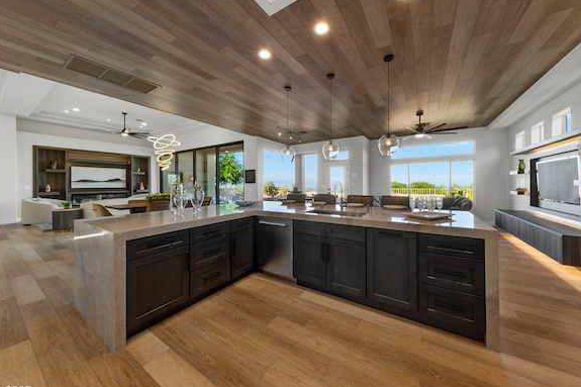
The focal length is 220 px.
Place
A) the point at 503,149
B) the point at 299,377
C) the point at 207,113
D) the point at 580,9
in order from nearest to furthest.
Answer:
the point at 299,377 < the point at 580,9 < the point at 207,113 < the point at 503,149

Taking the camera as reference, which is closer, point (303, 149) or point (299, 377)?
point (299, 377)

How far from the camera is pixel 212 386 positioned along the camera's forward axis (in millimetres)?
1437

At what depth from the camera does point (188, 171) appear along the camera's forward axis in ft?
30.4

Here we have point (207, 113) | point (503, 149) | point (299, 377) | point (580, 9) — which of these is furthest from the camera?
point (503, 149)

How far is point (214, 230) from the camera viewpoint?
98.9 inches

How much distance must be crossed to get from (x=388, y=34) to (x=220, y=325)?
10.9 feet

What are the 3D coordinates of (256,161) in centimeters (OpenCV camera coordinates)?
(-111, -109, 732)

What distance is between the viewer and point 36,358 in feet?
5.51

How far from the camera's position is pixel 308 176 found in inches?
351

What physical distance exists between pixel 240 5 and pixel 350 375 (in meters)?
2.98

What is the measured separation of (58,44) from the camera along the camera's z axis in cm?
239

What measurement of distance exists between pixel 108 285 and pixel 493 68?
5.02 metres

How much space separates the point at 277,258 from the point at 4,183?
29.7 feet

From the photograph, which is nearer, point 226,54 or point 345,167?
point 226,54

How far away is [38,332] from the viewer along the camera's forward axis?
1.96 metres

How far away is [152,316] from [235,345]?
817mm

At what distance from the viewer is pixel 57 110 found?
6.63 metres

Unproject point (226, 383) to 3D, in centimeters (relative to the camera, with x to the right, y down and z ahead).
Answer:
(-40, 121, 146)

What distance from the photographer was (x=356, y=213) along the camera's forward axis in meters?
2.54

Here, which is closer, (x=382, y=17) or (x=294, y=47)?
(x=382, y=17)

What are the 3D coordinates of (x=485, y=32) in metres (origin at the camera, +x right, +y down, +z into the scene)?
(2.04, -1.68, 2.18)

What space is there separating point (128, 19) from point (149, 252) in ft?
6.95
